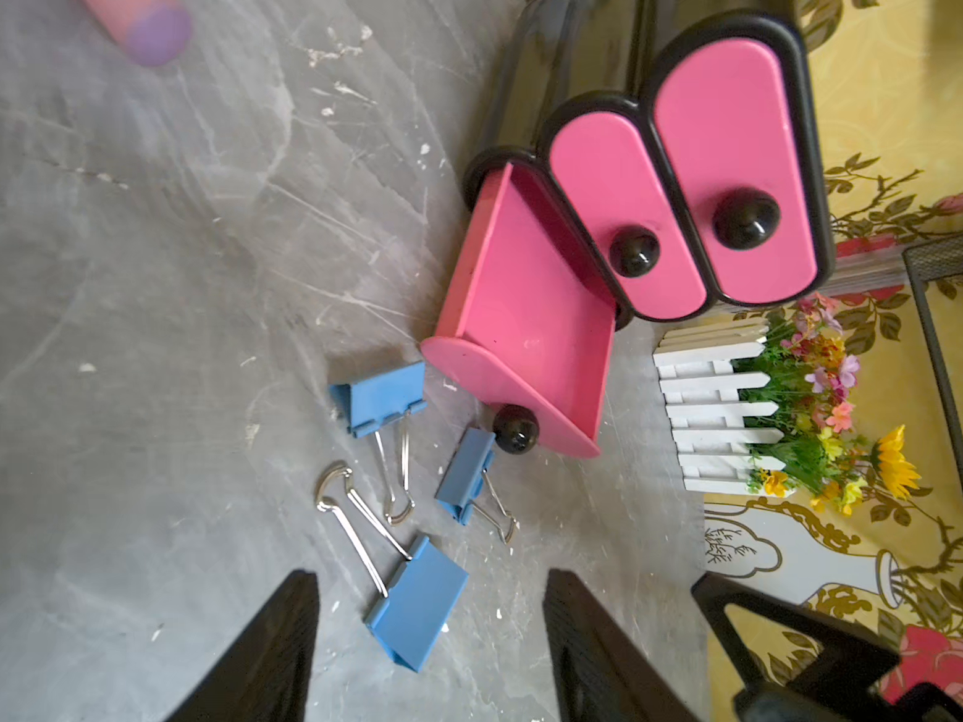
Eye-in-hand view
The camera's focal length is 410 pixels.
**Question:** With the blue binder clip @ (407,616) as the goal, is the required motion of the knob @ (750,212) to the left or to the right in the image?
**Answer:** left

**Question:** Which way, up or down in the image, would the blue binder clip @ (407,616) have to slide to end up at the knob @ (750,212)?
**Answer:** up

